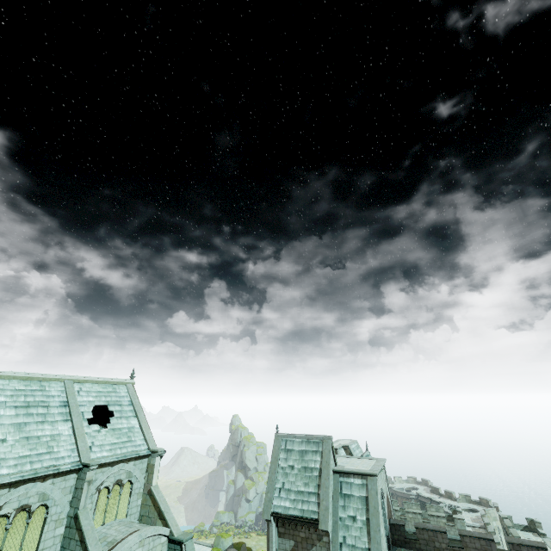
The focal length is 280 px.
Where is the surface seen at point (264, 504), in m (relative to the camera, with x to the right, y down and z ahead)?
(-0.89, 18.90, 22.78)

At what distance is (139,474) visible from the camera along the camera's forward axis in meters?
22.6

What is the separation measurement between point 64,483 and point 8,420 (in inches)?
215

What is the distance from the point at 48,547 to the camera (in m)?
16.7

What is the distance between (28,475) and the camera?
16250 millimetres

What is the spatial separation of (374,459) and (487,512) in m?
44.5

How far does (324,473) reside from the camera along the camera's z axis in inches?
893

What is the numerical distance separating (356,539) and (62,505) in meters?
20.3

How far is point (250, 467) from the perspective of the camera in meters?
79.9

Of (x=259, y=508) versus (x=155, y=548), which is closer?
(x=155, y=548)

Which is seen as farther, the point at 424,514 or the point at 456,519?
the point at 424,514

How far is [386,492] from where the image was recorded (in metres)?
26.1

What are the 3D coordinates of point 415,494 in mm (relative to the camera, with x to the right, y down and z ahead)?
(32024, 50154, 63062)

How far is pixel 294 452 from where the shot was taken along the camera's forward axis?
2488cm

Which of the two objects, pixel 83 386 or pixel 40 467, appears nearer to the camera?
pixel 40 467

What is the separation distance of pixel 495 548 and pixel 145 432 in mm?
29458

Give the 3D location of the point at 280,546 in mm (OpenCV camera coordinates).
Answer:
(371, 21192, 21562)

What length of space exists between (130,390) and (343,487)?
70.3 feet

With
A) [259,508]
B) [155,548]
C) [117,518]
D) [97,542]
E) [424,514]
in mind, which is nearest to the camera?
[97,542]

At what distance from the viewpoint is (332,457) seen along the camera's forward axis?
953 inches

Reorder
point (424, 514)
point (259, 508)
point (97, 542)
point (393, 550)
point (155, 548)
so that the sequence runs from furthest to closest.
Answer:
point (259, 508) > point (424, 514) > point (393, 550) > point (155, 548) > point (97, 542)

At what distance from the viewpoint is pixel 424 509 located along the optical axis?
61406mm

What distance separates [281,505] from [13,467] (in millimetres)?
18576
